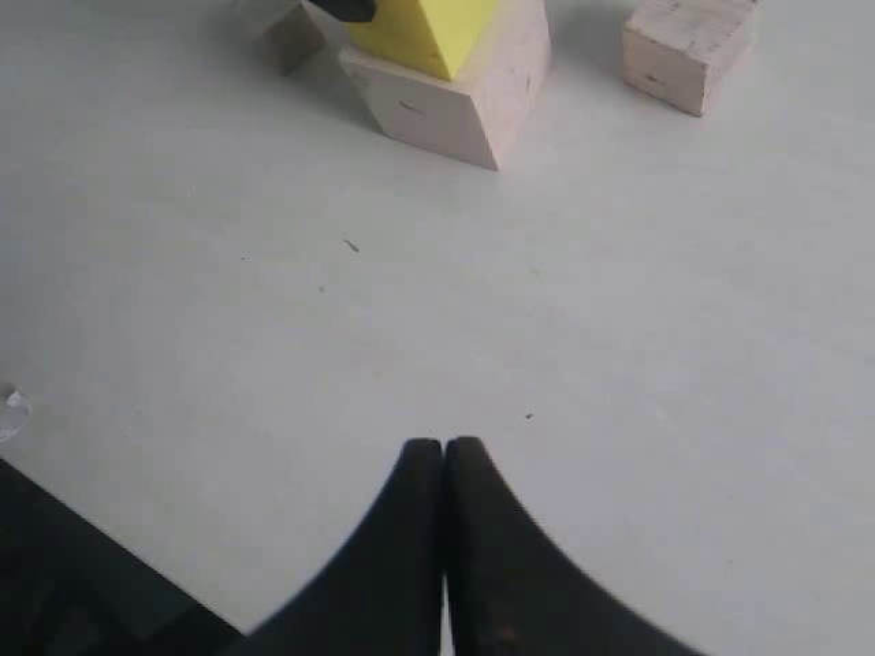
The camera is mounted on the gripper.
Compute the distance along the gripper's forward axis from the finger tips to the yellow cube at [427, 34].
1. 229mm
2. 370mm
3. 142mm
1.
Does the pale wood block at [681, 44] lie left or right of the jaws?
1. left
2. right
2.
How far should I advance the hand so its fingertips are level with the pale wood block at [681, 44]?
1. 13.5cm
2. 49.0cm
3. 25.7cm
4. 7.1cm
3.
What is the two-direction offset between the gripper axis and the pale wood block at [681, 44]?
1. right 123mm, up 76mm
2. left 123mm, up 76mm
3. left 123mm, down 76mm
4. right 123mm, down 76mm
1.
